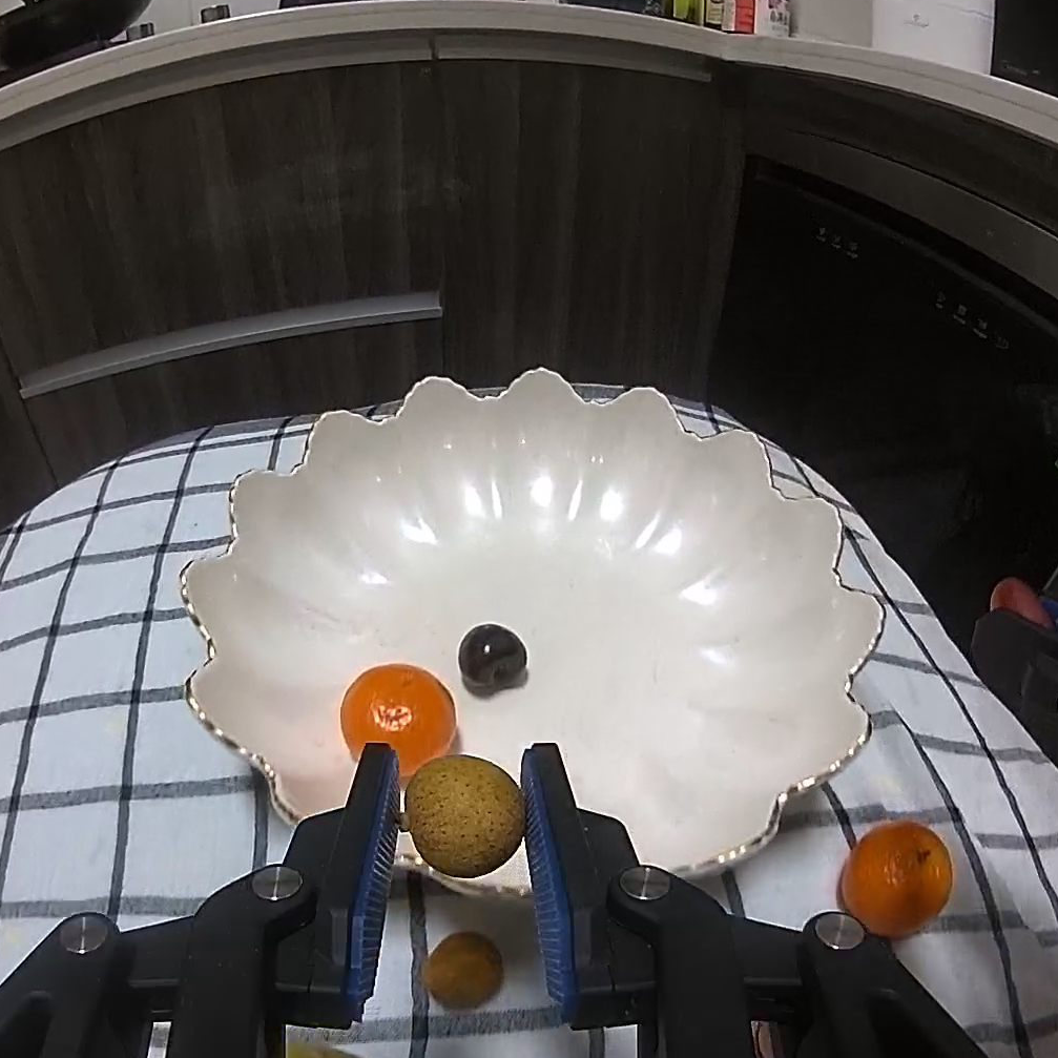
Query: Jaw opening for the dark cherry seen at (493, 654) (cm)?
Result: 2.8 cm
